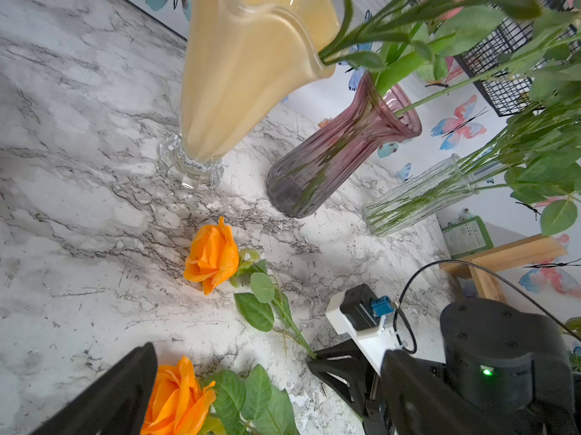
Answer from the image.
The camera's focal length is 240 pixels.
What lateral offset separates the purple vase located at (312, 171) from the gripper's fingertips? Answer in a sentence. Centering the tool tip on the purple vase located at (312, 171) calls for a sideways translation of 62 millimeters right.
In the approach direction, what's the distance between the fingertips and the purple vase located at (312, 171)? Answer in a sentence. Only counting the approach direction, the purple vase located at (312, 171) is forward of the fingertip plane by 275 millimeters.
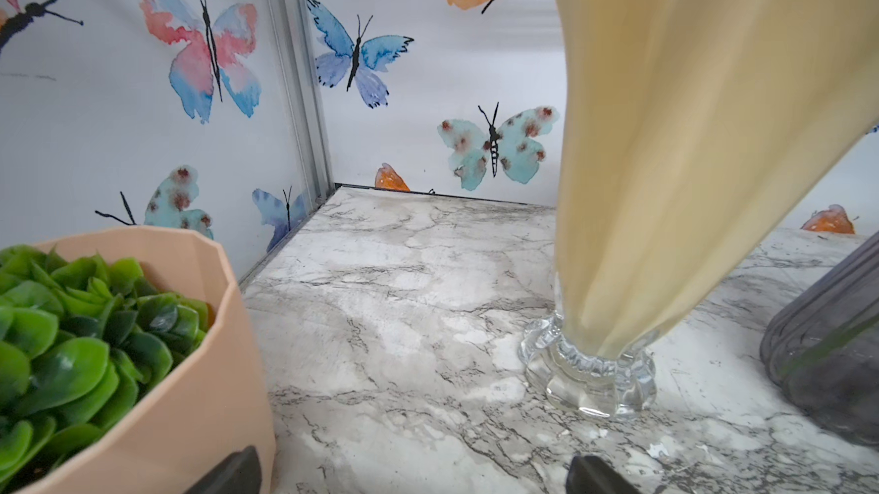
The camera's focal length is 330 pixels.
What lateral offset separates the creamy yellow vase located at (725, 78) from the gripper's fingertips? Answer in a sentence. Centering the tool tip on the creamy yellow vase located at (725, 78) calls for a sideways translation of 92 millimeters right.
In the approach direction, what's the distance between the fingertips and the creamy yellow vase located at (725, 78)? Answer in a sentence. Only counting the approach direction, the creamy yellow vase located at (725, 78) is forward of the fingertip plane by 50 millimeters.
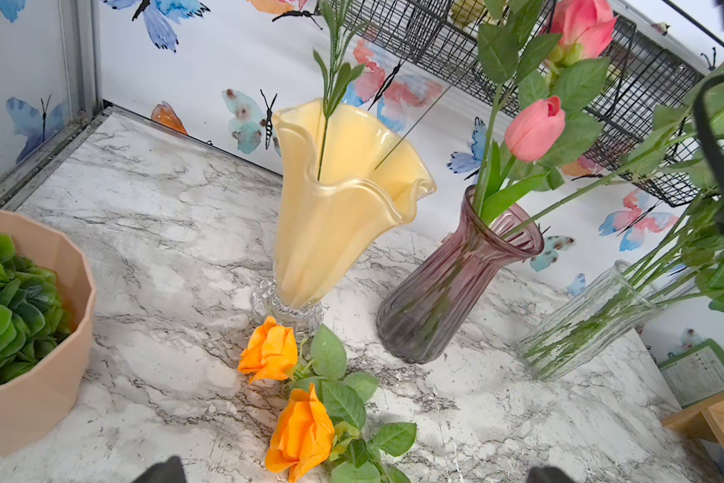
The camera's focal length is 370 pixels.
What lateral offset separates the purple vase located at (430, 302) from the gripper's fingertips? Answer in a sentence. Centering the tool tip on the purple vase located at (430, 302) calls for a sideways translation of 90 millimeters right.
In the approach direction, what's the distance between the fingertips and the purple vase located at (430, 302)? Answer in a sentence. Only counting the approach direction, the purple vase located at (430, 302) is forward of the fingertip plane by 306 millimeters.
